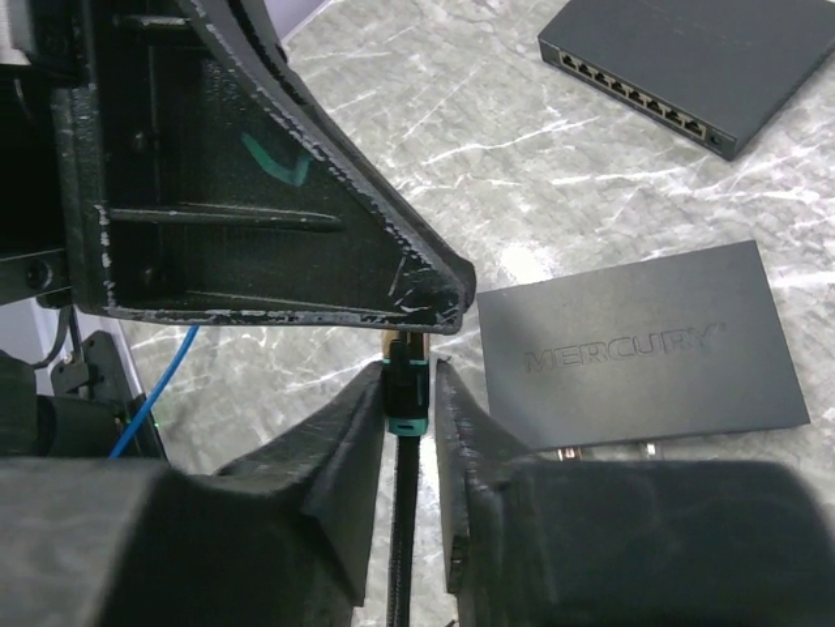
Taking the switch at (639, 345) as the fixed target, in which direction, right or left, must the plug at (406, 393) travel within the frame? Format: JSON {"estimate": "right"}
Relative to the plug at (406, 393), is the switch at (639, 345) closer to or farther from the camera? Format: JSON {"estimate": "farther"}
